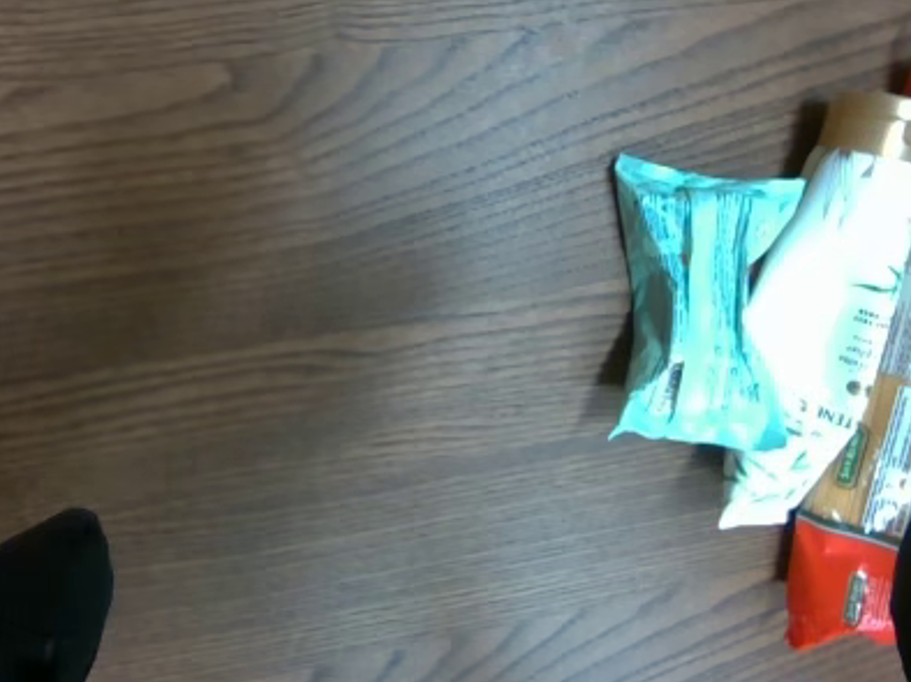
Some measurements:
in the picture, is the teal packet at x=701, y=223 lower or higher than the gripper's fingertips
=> higher
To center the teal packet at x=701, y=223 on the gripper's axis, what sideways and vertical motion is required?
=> right 9.1 cm / down 4.6 cm
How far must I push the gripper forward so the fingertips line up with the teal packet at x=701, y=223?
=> about 23.3 cm
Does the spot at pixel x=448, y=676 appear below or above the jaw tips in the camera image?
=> below
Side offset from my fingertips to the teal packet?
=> right 9.1 cm
